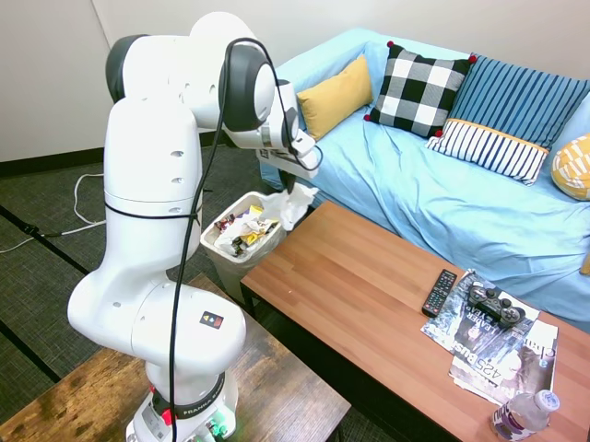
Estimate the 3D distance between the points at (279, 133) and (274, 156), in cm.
20.9
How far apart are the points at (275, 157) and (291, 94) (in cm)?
20.5
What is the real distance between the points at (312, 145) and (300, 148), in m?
0.04
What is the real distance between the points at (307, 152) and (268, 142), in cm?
14.1
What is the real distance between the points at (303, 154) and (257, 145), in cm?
13.8
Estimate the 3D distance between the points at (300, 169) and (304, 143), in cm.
7.7
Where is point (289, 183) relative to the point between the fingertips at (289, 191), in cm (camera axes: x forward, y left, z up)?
-4.0, 0.2, 1.9
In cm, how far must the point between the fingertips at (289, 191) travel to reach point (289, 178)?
6.6
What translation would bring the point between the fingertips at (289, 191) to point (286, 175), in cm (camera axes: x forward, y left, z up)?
-5.6, 1.0, 4.1
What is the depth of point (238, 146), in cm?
86.2
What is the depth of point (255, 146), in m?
0.86
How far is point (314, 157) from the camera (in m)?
0.97
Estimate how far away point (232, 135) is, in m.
0.83
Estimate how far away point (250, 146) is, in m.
0.86
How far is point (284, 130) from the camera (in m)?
0.82
